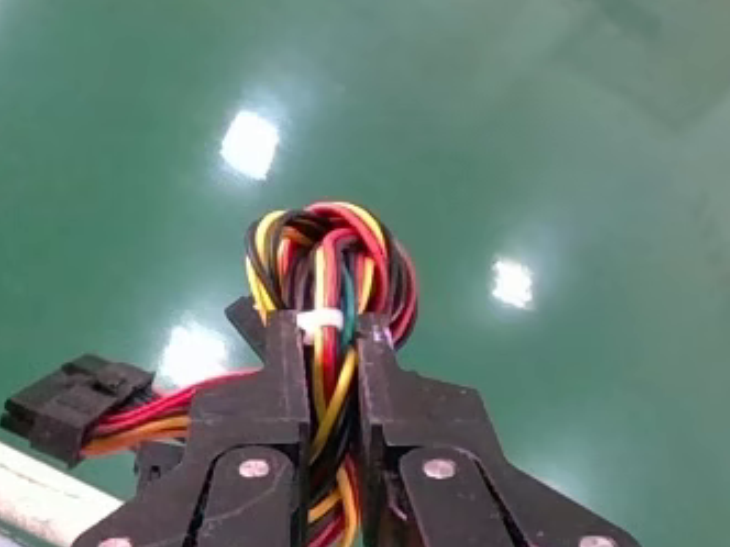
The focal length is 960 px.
Seen from the camera, of the spot at [542, 506] and the spot at [267, 400] the further one is the spot at [267, 400].
The segment joining the spot at [251, 436] and the spot at [267, 400] has a length of 1cm.
The distance from the camera to the spot at [251, 436] is 12cm.
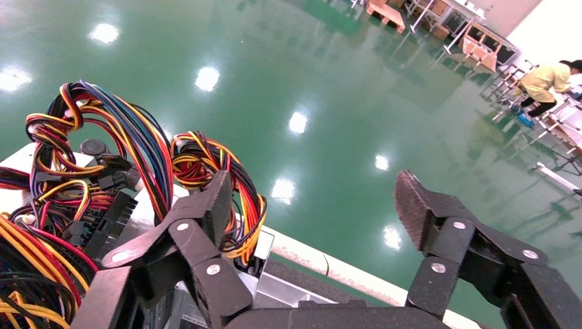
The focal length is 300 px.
Seen from the camera, of the spot at [187, 127] and the spot at [487, 53] the further one is the spot at [487, 53].
The segment joining the spot at [487, 53] and the spot at [187, 127] has a length of 570cm.
The distance from the camera to the spot at [487, 45] is 531cm.
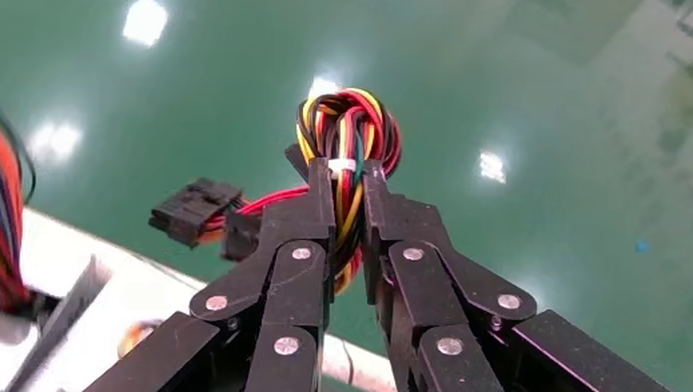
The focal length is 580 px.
Seen from the camera, of the spot at [136, 371] and the spot at [588, 200] the further one is the spot at [588, 200].
The segment joining the spot at [580, 226] and the spot at [550, 332] has a length of 228cm.
The distance from the camera to the spot at [570, 268] is 203cm.
